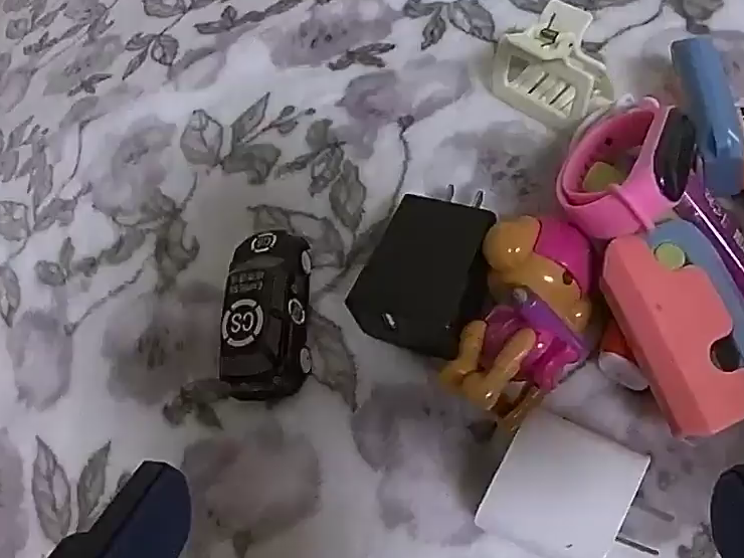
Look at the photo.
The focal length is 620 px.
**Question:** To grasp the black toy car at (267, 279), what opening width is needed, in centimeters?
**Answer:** 3 centimeters

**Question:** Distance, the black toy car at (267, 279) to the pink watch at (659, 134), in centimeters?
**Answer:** 15 centimeters

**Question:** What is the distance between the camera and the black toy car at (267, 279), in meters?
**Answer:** 0.23 meters

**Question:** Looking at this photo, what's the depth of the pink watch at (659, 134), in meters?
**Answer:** 0.18 meters

